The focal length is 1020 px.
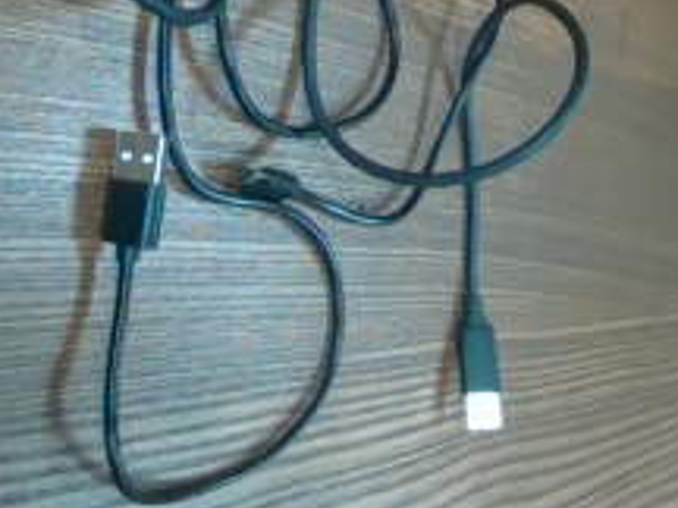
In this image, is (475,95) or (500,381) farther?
(500,381)

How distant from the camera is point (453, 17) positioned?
1.208 ft

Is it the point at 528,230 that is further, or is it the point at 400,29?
the point at 528,230

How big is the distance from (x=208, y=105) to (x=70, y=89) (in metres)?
0.047

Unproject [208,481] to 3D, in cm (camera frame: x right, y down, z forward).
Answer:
(-3.7, 6.4, 29.5)

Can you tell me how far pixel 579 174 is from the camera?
18.23 inches

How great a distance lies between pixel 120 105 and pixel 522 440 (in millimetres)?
259

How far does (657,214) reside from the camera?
0.538 meters

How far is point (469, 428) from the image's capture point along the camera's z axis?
1.334 feet

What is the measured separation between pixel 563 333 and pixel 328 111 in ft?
0.643

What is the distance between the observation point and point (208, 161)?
0.280 metres

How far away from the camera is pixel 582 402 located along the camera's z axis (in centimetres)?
48.9

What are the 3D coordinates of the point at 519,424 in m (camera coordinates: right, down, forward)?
(0.075, 0.071, 0.440)

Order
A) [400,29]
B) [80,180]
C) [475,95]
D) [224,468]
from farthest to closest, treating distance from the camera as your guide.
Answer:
[475,95] > [400,29] > [224,468] > [80,180]

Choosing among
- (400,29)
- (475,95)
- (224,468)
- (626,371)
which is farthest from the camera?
(626,371)

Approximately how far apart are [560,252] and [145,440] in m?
0.239

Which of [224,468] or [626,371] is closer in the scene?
[224,468]

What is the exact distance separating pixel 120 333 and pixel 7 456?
39 millimetres

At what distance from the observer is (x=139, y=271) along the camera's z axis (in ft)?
0.869

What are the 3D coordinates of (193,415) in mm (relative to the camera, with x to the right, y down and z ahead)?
(-41, 44, 286)

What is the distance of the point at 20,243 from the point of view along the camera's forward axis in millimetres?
235

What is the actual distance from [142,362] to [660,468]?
0.390 metres

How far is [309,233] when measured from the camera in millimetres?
316
